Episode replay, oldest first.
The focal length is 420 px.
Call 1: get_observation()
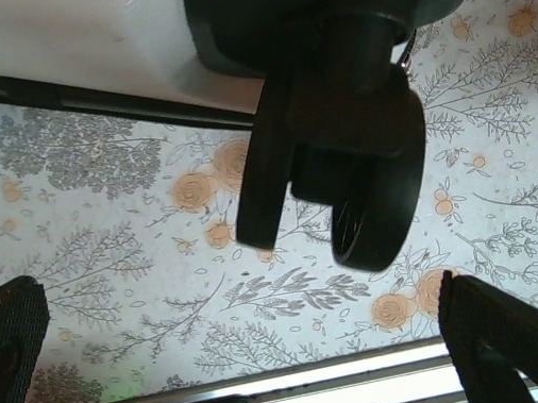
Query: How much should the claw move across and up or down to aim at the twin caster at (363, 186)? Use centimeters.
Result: 3 centimeters right, then 2 centimeters up
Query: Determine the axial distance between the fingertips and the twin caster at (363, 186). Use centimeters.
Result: About 2 centimeters
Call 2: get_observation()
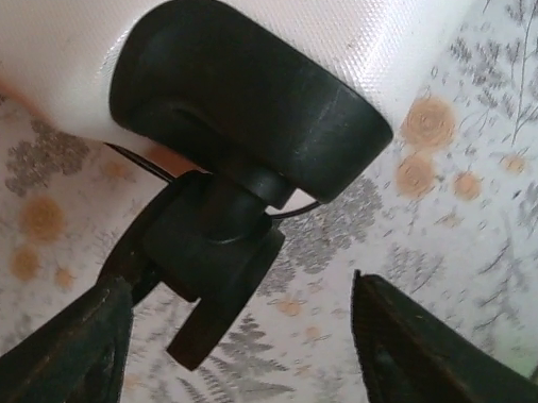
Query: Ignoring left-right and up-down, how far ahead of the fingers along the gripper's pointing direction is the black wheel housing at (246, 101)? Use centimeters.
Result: About 3 centimeters
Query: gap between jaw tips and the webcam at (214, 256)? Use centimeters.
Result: About 3 centimeters
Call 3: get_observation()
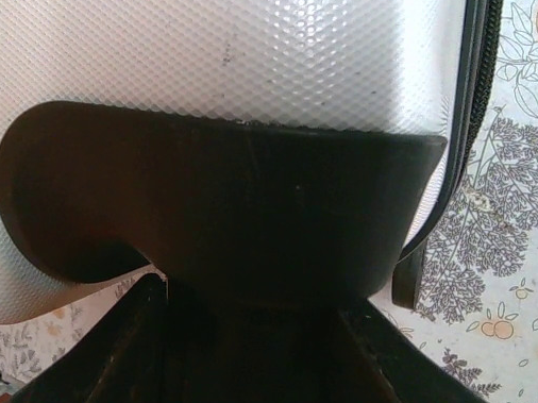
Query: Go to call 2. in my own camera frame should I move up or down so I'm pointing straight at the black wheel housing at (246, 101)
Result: Up
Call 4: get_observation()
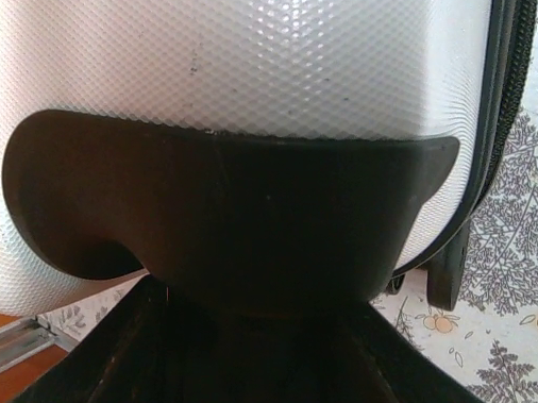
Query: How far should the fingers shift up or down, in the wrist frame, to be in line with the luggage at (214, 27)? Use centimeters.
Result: 6 centimeters up
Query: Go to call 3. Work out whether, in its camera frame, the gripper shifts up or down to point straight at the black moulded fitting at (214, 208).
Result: Up
